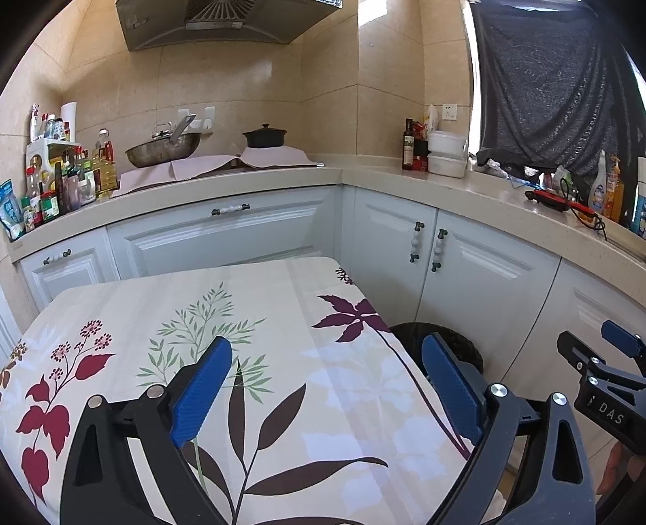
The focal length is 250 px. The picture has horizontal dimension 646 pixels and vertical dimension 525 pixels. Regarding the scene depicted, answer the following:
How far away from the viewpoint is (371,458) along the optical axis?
6.59 inches

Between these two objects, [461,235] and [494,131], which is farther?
[494,131]

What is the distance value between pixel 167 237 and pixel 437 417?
741 millimetres

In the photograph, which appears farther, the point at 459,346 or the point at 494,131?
the point at 494,131

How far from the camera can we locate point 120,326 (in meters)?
0.305

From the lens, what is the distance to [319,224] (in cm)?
89.2

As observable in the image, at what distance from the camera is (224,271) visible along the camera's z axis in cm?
49.7

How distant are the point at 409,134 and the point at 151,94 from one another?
1.212 m

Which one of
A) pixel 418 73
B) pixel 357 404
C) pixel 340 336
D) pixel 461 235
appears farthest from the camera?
pixel 418 73

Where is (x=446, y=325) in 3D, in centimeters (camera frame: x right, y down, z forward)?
(35.0, 17.8, 62.9)

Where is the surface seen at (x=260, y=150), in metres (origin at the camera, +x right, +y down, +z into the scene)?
(-0.238, -0.430, 0.859)

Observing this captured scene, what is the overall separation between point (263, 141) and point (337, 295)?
0.778 m

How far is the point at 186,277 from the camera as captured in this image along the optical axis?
1.533ft

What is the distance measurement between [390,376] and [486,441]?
0.234 metres

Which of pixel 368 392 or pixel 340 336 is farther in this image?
pixel 340 336

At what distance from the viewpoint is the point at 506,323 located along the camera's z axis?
1.512 ft

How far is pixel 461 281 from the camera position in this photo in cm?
56.4

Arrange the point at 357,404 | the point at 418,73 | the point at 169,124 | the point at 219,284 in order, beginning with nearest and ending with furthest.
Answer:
the point at 357,404
the point at 219,284
the point at 169,124
the point at 418,73

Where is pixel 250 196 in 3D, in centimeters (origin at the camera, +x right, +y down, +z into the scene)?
(-21.7, -19.9, 70.9)

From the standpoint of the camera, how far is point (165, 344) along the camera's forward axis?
28.7 cm

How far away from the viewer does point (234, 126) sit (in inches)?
41.60

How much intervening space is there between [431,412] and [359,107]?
1012 millimetres

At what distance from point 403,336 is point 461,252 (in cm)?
26.3
